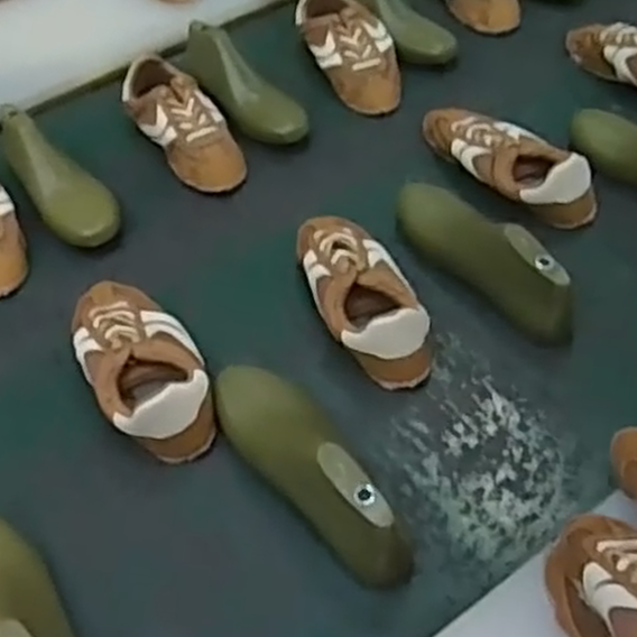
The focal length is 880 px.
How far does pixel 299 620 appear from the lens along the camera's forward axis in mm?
692

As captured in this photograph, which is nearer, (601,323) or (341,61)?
(601,323)

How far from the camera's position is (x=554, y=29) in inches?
48.03

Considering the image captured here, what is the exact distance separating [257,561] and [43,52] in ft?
2.65

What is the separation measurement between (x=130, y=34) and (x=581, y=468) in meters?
0.85

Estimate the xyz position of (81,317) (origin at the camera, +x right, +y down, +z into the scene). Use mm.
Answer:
(-232, -2, 862)

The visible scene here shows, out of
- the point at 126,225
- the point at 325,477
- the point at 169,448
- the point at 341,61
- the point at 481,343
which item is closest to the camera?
the point at 325,477

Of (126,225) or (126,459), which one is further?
(126,225)

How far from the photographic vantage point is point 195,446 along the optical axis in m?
0.78

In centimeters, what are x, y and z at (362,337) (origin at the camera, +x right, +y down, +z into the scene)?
(4.0, 1.5, 80.0)

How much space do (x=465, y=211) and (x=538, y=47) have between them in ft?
1.44

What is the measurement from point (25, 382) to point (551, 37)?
83.3cm

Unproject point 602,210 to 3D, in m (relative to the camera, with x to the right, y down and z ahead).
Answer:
(0.312, -0.120, 0.959)

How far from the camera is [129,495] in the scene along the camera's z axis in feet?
2.52

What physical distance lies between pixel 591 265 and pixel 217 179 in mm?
428

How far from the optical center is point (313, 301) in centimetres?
88.0

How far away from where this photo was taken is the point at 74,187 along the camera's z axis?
0.98m

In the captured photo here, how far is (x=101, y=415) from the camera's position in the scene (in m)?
0.79

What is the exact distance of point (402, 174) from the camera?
1021 millimetres

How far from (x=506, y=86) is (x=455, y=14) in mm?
196

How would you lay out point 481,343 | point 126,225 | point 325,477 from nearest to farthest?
point 325,477, point 481,343, point 126,225

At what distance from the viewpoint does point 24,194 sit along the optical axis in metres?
1.03

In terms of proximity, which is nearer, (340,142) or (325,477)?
(325,477)
